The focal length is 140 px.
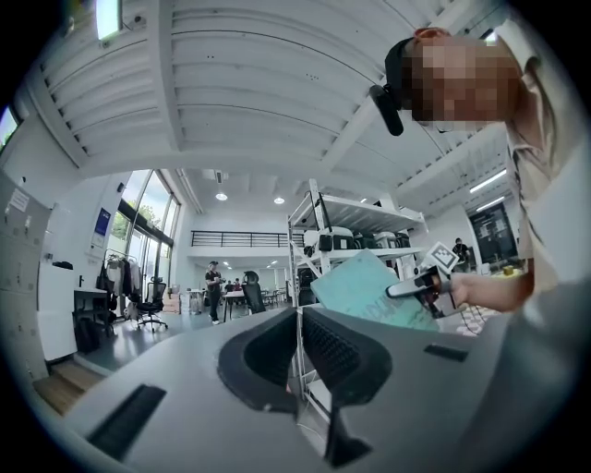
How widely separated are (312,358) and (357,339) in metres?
0.052

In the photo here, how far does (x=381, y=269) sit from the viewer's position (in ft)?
0.962

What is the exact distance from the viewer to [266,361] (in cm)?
6.3

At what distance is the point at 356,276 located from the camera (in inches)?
11.56

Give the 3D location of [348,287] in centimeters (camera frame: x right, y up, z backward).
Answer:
(11.5, -10.9, -28.2)

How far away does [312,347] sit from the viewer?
0.277 feet

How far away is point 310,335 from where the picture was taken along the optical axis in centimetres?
8.7

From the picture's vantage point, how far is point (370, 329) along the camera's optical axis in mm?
62

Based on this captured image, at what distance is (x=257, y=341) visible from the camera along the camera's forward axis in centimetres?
6.2

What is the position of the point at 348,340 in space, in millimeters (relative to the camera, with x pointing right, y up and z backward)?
(26, -50, -57)

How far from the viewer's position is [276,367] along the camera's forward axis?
0.068 metres

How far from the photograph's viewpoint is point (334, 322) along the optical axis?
74 millimetres

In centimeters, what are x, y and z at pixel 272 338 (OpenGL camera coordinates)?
(-1.4, -6.1, -7.2)
